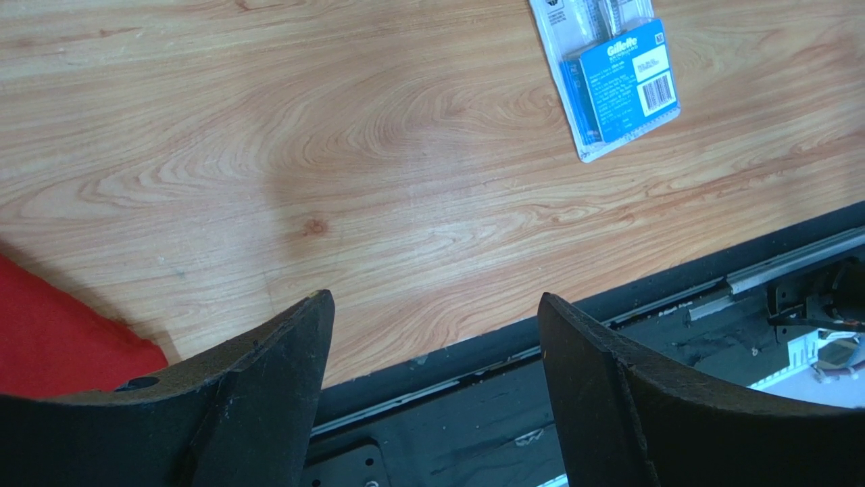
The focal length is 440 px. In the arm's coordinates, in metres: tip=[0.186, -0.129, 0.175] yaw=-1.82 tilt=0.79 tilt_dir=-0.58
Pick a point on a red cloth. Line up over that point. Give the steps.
Red cloth: pixel (70, 352)
Spot straight below the gripper: (364, 243)
Gap right in the picture ≈ -0.169 m
Gap up in the picture ≈ -0.053 m
Picture right, in the arm's axes = (cos(yaw), sin(yaw)) = (cos(-1.82), sin(-1.82)) = (-0.247, -0.969)
Picture up, in the arm's axes = (-sin(yaw), cos(yaw)) = (0.969, -0.247)
Move = gap right · picture right + gap up · picture up = -0.169 · (-0.247, -0.969) + (-0.053) · (0.969, -0.247) = (-0.010, 0.177) m
New position = tip + move = (0.186, -0.129) + (-0.010, 0.177) = (0.176, 0.048) m
Distance to move = √((-0.010)² + 0.177²) = 0.177 m
Already lined up (within 0.02 m)? 0.177 ≥ 0.02, so no
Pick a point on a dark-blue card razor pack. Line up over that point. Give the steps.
Dark-blue card razor pack: pixel (602, 34)
Spot straight below the gripper: (364, 243)
Gap right in the picture ≈ 0.183 m
Gap up in the picture ≈ 0.157 m
Picture right, in the arm's axes = (cos(yaw), sin(yaw)) = (cos(-1.82), sin(-1.82)) = (-0.247, -0.969)
Picture up, in the arm's axes = (-sin(yaw), cos(yaw)) = (0.969, -0.247)
Move = gap right · picture right + gap up · picture up = 0.183 · (-0.247, -0.969) + 0.157 · (0.969, -0.247) = (0.107, -0.216) m
New position = tip + move = (0.186, -0.129) + (0.107, -0.216) = (0.293, -0.345) m
Distance to move = √(0.107² + (-0.216)²) = 0.241 m
Already lined up (within 0.02 m)? 0.241 ≥ 0.02, so no
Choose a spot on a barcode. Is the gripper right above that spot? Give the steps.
Barcode: pixel (656, 90)
Spot straight below the gripper: (364, 243)
Gap right in the picture ≈ 0.225 m
Gap up in the picture ≈ 0.116 m
Picture right, in the arm's axes = (cos(yaw), sin(yaw)) = (cos(-1.82), sin(-1.82)) = (-0.247, -0.969)
Picture up, in the arm's axes = (-sin(yaw), cos(yaw)) = (0.969, -0.247)
Move = gap right · picture right + gap up · picture up = 0.225 · (-0.247, -0.969) + 0.116 · (0.969, -0.247) = (0.057, -0.247) m
New position = tip + move = (0.186, -0.129) + (0.057, -0.247) = (0.243, -0.376) m
Distance to move = √(0.057² + (-0.247)²) = 0.253 m
Lined up (within 0.02 m)? 0.253 ≥ 0.02, so no
